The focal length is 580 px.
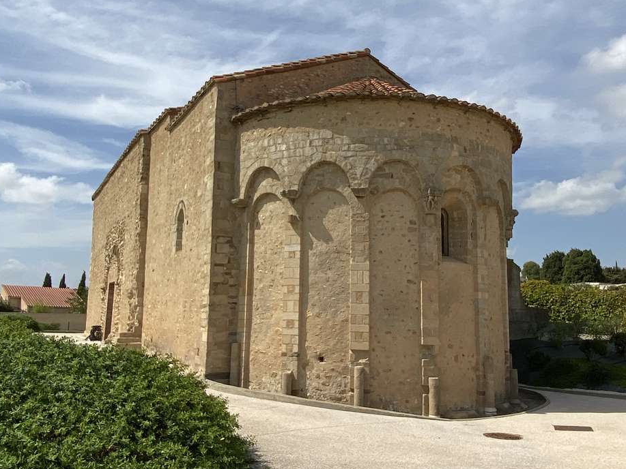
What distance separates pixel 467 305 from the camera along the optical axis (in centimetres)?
1363

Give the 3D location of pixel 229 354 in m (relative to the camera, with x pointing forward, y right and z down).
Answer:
(14.41, -2.04, 2.93)

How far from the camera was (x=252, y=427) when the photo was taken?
9.41 m

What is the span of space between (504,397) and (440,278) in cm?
375

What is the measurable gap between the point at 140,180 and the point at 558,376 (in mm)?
16096

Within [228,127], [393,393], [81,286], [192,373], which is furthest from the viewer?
[81,286]

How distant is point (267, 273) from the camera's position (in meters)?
14.0

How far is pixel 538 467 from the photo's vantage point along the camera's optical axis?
782cm

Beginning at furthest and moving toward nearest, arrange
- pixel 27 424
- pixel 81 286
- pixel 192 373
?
pixel 81 286
pixel 192 373
pixel 27 424

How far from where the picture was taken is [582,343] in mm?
20243

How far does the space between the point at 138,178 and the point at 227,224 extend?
9.06 metres

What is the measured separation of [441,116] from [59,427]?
10722 mm

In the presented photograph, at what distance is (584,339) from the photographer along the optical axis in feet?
71.5

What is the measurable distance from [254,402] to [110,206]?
65.4 ft

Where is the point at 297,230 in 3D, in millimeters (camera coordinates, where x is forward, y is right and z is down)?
(13527, -344, -91)

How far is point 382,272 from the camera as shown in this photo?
12.9 meters

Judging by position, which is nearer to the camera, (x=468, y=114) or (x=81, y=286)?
(x=468, y=114)

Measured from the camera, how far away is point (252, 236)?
47.4ft

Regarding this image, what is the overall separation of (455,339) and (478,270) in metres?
1.77

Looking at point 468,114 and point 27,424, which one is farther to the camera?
point 468,114

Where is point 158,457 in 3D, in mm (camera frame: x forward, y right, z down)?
(5509, -1436, 2081)

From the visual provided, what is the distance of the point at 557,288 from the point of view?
26393mm
